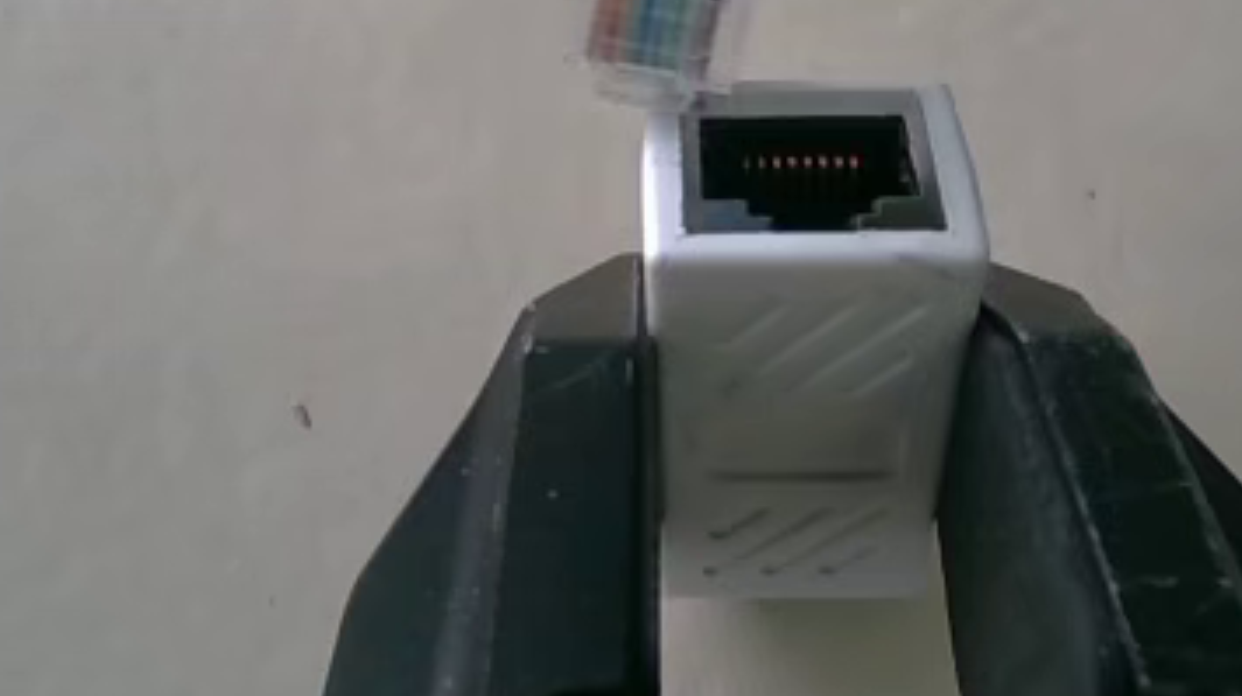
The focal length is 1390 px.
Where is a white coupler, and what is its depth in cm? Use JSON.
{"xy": [813, 400], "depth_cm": 8.8}
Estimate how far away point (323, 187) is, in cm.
11.9
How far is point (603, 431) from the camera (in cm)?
7.5
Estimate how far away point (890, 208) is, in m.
0.086
